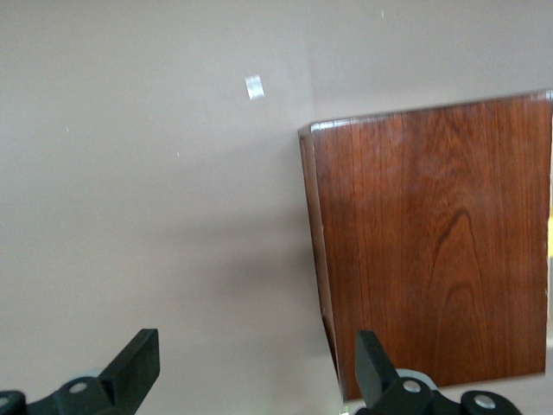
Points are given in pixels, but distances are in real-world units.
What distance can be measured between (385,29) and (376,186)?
0.312 metres

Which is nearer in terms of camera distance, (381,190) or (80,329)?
(381,190)

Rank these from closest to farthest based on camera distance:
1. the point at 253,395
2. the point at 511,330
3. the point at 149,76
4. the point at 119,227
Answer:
the point at 511,330 → the point at 149,76 → the point at 119,227 → the point at 253,395

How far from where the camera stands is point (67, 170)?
55.8 centimetres

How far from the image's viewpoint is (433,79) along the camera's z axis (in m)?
0.539

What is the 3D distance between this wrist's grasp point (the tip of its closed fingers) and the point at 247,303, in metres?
0.462

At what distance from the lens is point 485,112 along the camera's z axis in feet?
1.143

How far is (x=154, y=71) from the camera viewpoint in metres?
0.530

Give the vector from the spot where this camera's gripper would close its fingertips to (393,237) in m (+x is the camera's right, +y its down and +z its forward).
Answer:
(0.138, -0.033, 0.210)

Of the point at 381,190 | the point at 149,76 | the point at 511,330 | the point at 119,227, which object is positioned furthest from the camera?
the point at 119,227

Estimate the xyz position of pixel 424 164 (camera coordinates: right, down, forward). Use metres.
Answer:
(0.156, -0.050, 0.358)

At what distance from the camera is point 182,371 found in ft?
2.087

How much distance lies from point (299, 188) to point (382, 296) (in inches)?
9.64

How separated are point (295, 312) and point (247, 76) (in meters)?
0.418

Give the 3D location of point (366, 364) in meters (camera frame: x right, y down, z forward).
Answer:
(0.034, 0.059, 0.129)

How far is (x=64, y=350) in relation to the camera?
2.046 ft

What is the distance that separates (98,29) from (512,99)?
1.892 ft

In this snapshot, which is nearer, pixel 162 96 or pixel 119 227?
pixel 162 96

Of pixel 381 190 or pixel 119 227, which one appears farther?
pixel 119 227

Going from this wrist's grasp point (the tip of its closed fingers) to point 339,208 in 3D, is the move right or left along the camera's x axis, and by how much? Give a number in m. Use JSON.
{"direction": "right", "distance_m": 0.076}

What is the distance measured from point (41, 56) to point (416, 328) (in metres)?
0.672

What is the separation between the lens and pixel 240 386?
645 mm

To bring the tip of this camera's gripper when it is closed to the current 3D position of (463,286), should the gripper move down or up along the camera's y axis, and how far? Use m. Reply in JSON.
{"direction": "down", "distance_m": 0.026}

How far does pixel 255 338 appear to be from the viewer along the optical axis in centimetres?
62.5

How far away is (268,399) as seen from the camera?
65.2 centimetres

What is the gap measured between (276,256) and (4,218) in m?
0.475

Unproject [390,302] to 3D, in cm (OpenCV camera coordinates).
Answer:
(13.0, 10.6, 39.0)
